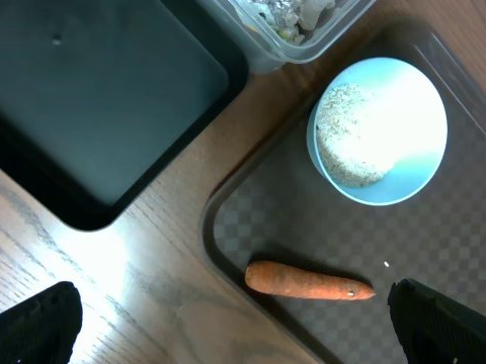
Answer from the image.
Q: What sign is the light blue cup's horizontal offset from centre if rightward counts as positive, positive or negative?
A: Positive.
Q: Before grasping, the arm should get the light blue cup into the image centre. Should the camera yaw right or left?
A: Right.
